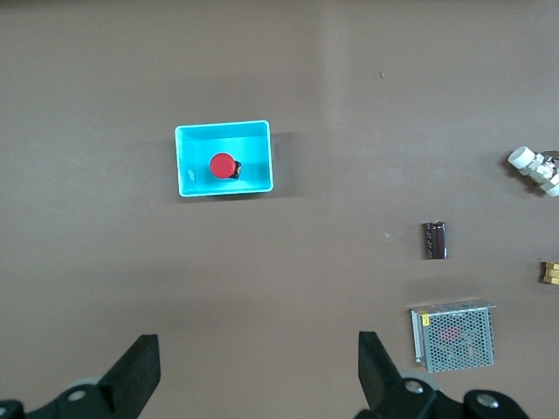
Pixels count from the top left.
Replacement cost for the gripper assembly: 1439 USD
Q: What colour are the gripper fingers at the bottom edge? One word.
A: Black
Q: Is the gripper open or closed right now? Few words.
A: Open, jaws spread apart
Q: Range to pixel (26, 177)? (Unit: cm) A rough figure will do.
A: 59 cm
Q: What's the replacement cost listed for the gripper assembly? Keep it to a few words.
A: 1439 USD
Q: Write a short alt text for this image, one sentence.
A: Overhead view of a blue tray holding a red-topped part, with a perforated metal box and other small parts on a plain grey-brown surface.
Q: In this picture, how far from the camera is the red button located at (224, 164)? (Unit: cm) A rough figure will do.
A: 51 cm
